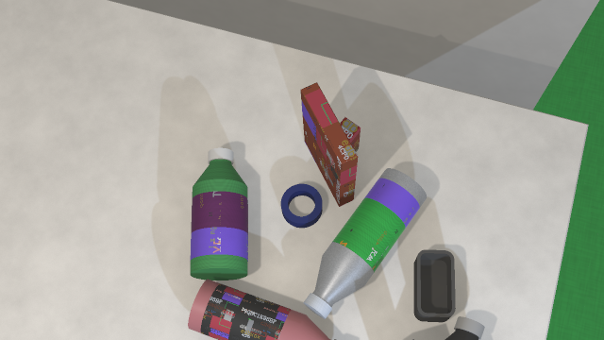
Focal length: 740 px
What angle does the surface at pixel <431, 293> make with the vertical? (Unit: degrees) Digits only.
90
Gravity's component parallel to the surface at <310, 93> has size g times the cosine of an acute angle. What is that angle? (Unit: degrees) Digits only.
89
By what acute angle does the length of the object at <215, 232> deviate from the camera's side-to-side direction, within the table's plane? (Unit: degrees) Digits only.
89
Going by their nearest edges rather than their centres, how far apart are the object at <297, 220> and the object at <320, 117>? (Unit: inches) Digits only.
0.6
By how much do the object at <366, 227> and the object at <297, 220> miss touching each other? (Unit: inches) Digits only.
1.3
